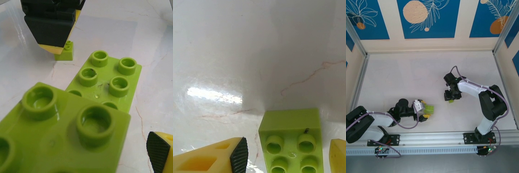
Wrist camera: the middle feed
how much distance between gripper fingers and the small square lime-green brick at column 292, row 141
0.2 inches
